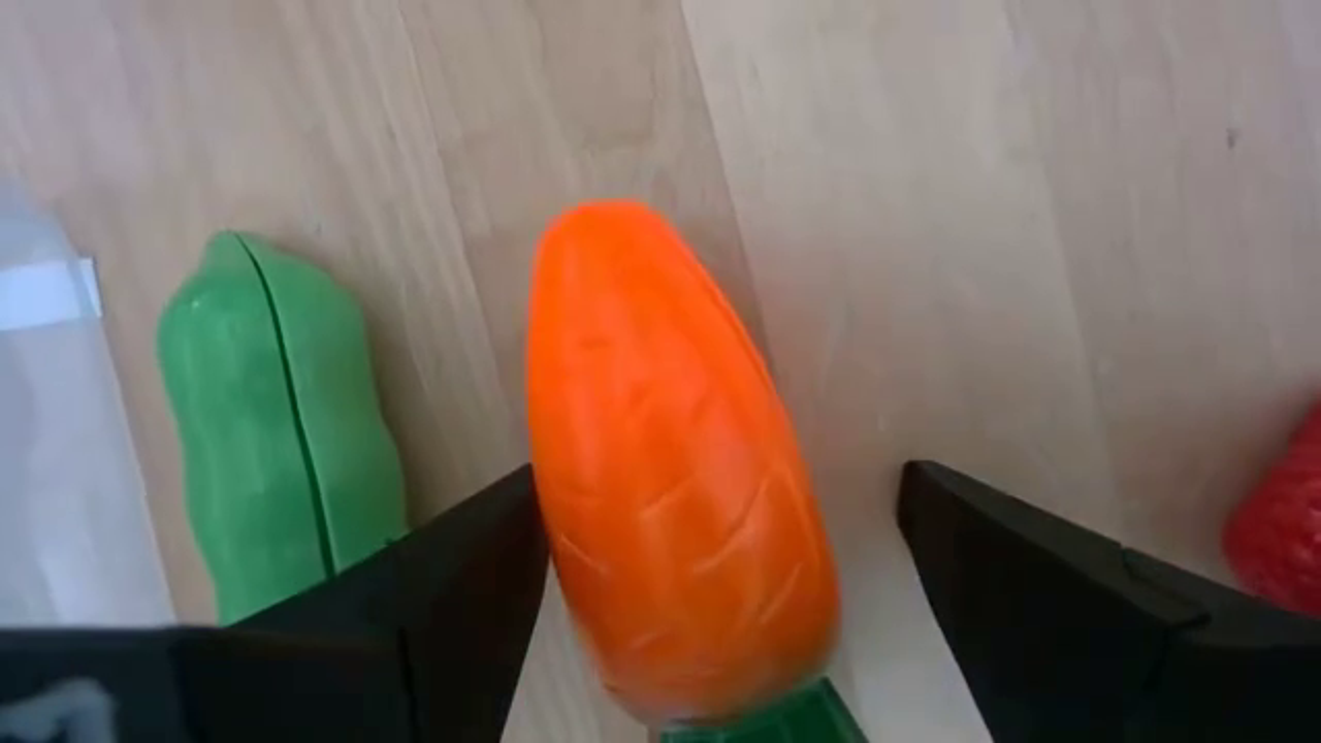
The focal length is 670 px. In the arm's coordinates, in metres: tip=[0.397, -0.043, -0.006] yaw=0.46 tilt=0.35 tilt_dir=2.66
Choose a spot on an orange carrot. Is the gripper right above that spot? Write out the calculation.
Orange carrot: pixel (671, 475)
Where the gripper would land: (728, 486)
Error right in the image ≈ -0.003 m
Error up in the image ≈ 0.009 m
Image right, in the arm's axes = (cos(yaw), sin(yaw)) = (cos(0.46), sin(0.46)) = (0.896, 0.444)
Image up, in the arm's axes = (-sin(yaw), cos(yaw)) = (-0.444, 0.896)
Move = error right × image right + error up × image up = -0.003 × (0.896, 0.444) + 0.009 × (-0.444, 0.896) = (-0.007, 0.007) m
Target = tip + move = (0.397, -0.043) + (-0.007, 0.007) = (0.390, -0.036) m
Length of the move = √((-0.007)² + 0.007²) = 0.010 m
Lined up (within 0.02 m)? 0.010 < 0.02, so yes
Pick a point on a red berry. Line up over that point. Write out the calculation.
Red berry: pixel (1280, 519)
Where the gripper would land: (728, 486)
Error right in the image ≈ 0.075 m
Error up in the image ≈ 0.001 m
Image right, in the arm's axes = (cos(yaw), sin(yaw)) = (cos(0.46), sin(0.46)) = (0.896, 0.444)
Image up, in the arm's axes = (-sin(yaw), cos(yaw)) = (-0.444, 0.896)
Move = error right × image right + error up × image up = 0.075 × (0.896, 0.444) + 0.001 × (-0.444, 0.896) = (0.067, 0.034) m
Target = tip + move = (0.397, -0.043) + (0.067, 0.034) = (0.464, -0.009) m
Length of the move = √(0.067² + 0.034²) = 0.075 m
Lined up before the move (within 0.02 m)? 0.075 ≥ 0.02, so no
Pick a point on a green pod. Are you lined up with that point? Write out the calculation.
Green pod: pixel (279, 422)
Where the gripper would land: (728, 486)
Error right in the image ≈ -0.062 m
Error up in the image ≈ 0.012 m
Image right, in the arm's axes = (cos(yaw), sin(yaw)) = (cos(0.46), sin(0.46)) = (0.896, 0.444)
Image up, in the arm's axes = (-sin(yaw), cos(yaw)) = (-0.444, 0.896)
Move = error right × image right + error up × image up = -0.062 × (0.896, 0.444) + 0.012 × (-0.444, 0.896) = (-0.061, -0.017) m
Target = tip + move = (0.397, -0.043) + (-0.061, -0.017) = (0.336, -0.060) m
Length of the move = √((-0.061)² + (-0.017)²) = 0.063 m
Lined up (within 0.02 m)? 0.063 ≥ 0.02, so no
